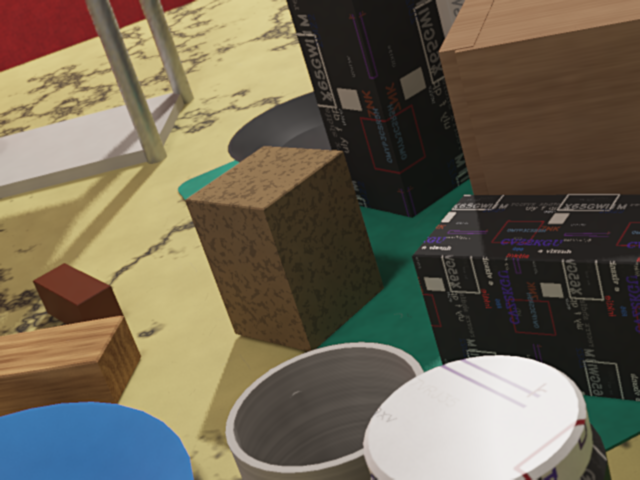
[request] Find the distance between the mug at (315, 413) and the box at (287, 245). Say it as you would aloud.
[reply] Sixteen centimetres
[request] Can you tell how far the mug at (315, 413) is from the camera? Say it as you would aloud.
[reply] Forty-six centimetres
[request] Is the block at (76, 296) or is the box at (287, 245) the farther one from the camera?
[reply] The block
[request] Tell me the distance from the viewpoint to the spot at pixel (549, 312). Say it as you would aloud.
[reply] Fifty-one centimetres
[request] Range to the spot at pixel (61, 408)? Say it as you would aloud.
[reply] Sixty-one centimetres
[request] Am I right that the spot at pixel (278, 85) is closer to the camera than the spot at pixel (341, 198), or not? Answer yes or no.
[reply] No
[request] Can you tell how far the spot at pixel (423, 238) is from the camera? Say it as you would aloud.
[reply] Seventy-one centimetres
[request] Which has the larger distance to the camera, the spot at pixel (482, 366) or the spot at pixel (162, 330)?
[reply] The spot at pixel (162, 330)
